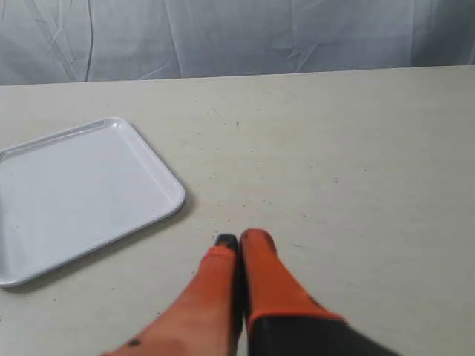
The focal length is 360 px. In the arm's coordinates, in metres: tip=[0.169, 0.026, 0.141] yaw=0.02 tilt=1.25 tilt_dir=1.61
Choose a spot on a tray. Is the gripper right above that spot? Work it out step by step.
Tray: pixel (78, 191)
Where the gripper would land: below the picture
Gap right in the picture ≈ -0.192 m
Gap up in the picture ≈ 0.241 m
Picture right, in the arm's axes = (cos(yaw), sin(yaw)) = (cos(0.02), sin(0.02)) = (1.000, 0.020)
Picture up, in the arm's axes = (-sin(yaw), cos(yaw)) = (-0.020, 1.000)
Move = gap right × picture right + gap up × picture up = -0.192 × (1.000, 0.020) + 0.241 × (-0.020, 1.000) = (-0.197, 0.237) m
New position = tip + move = (0.169, 0.026) + (-0.197, 0.237) = (-0.028, 0.263) m
Distance to move = √((-0.197)² + 0.237²) = 0.308 m
Lined up (within 0.02 m)? 0.308 ≥ 0.02, so no
